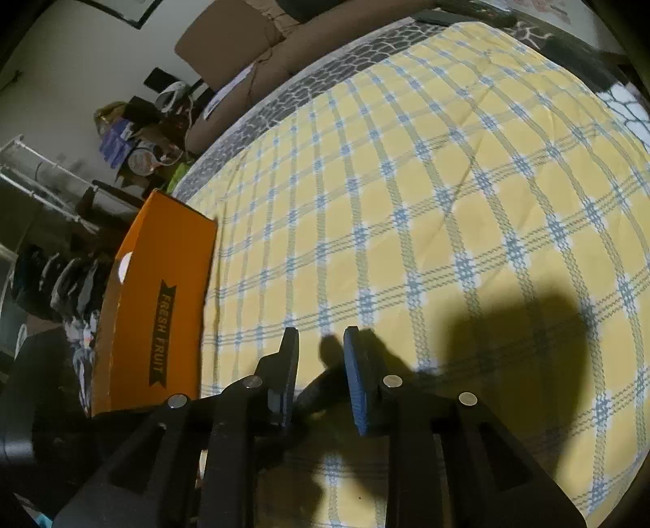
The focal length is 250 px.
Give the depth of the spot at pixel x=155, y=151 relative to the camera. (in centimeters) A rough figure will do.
124 cm
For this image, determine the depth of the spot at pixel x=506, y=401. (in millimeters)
74 mm
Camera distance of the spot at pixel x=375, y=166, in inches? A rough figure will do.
7 in
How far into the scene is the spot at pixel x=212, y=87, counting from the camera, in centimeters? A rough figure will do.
113 cm
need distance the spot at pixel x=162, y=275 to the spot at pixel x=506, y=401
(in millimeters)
270 mm
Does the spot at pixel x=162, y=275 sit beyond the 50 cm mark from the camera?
no
